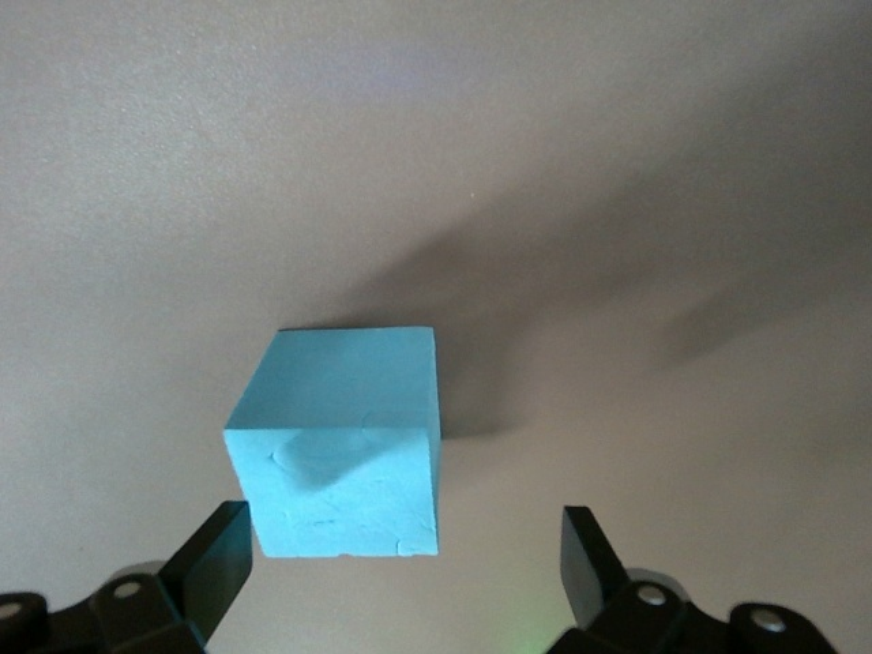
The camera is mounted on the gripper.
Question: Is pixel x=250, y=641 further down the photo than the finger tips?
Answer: Yes.

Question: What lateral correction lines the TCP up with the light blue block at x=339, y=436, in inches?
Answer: Left by 0.7 inches.

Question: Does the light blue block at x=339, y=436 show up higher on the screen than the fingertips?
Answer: Yes.

